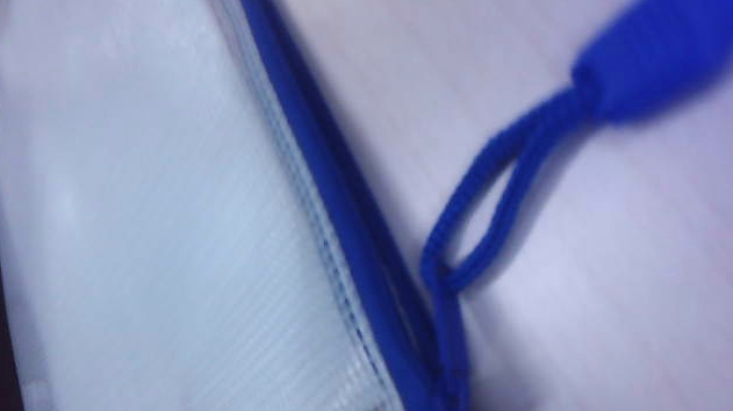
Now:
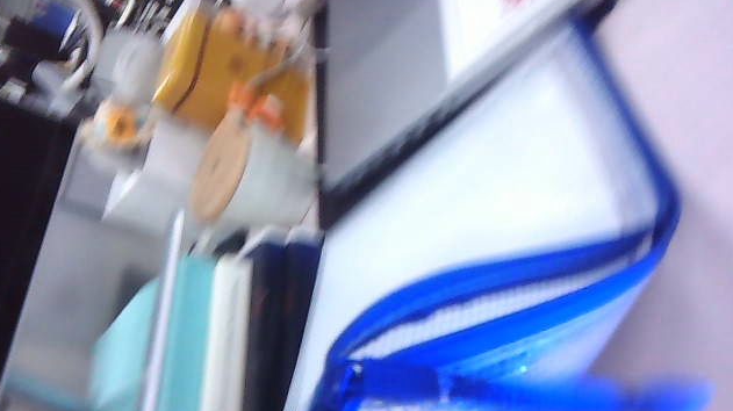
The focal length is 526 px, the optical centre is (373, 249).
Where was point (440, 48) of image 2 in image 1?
out of view
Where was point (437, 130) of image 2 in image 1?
out of view
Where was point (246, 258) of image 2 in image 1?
out of view
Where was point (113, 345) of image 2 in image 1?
out of view
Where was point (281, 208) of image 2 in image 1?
out of view
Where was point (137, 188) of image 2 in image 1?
out of view
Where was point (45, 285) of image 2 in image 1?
out of view
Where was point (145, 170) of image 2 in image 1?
out of view
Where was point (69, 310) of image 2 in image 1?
out of view
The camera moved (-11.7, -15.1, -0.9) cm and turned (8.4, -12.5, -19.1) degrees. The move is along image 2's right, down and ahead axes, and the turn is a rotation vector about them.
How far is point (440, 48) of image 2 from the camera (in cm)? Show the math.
In image 1: out of view, so can't triangulate
Estimated depth: about 34.7 cm
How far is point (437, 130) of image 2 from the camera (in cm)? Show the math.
In image 1: out of view, so can't triangulate
Estimated depth: about 34.6 cm
